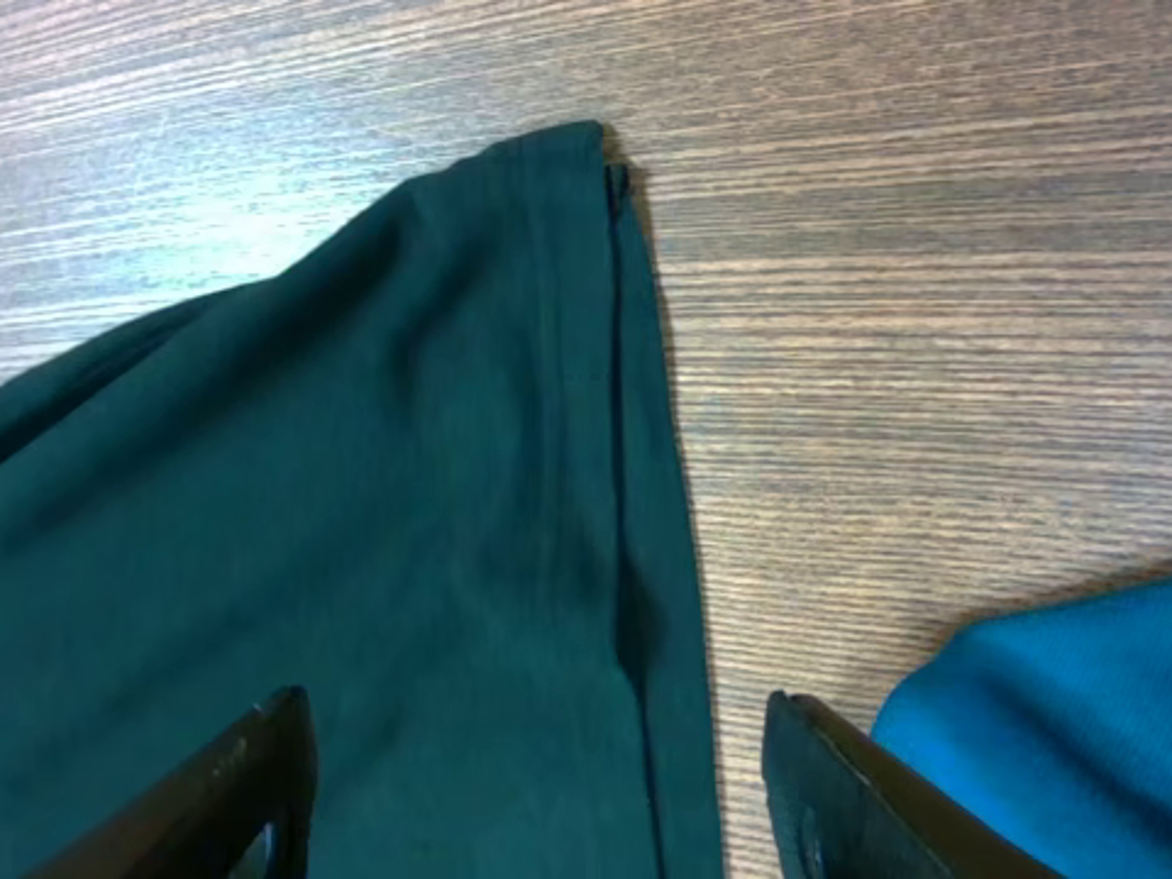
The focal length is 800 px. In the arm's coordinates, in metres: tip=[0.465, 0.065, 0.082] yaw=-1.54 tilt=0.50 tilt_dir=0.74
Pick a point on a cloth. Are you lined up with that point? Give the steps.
Cloth: at (328, 489)
Spot straight below the gripper: (691, 569)
Gap right in the picture ≈ -0.100 m
Gap up in the picture ≈ 0.013 m
Picture right, in the arm's axes = (cos(yaw), sin(yaw)) = (cos(-1.54), sin(-1.54)) = (0.031, -1.000)
Picture up, in the arm's axes = (-sin(yaw), cos(yaw)) = (1.000, 0.031)
Move = gap right × picture right + gap up × picture up = -0.100 × (0.031, -1.000) + 0.013 × (1.000, 0.031) = (0.010, 0.100) m
Goal = tip + move = (0.465, 0.065) + (0.010, 0.100) = (0.475, 0.165) m
Distance to move = √(0.010² + 0.100²) = 0.100 m
Lined up (within 0.02 m)? 0.100 ≥ 0.02, so no
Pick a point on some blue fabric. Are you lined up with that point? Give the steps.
Blue fabric: at (1119, 719)
Spot straight below the gripper: (691, 569)
Gap right in the picture ≈ 0.081 m
Gap up in the picture ≈ -0.020 m
Picture right, in the arm's axes = (cos(yaw), sin(yaw)) = (cos(-1.54), sin(-1.54)) = (0.031, -1.000)
Picture up, in the arm's axes = (-sin(yaw), cos(yaw)) = (1.000, 0.031)
Move = gap right × picture right + gap up × picture up = 0.081 × (0.031, -1.000) + (-0.020) × (1.000, 0.031) = (-0.017, -0.082) m
Goal = tip + move = (0.465, 0.065) + (-0.017, -0.082) = (0.448, -0.017) m
Distance to move = √((-0.017)² + (-0.082)²) = 0.084 m
Lined up (within 0.02 m)? 0.084 ≥ 0.02, so no
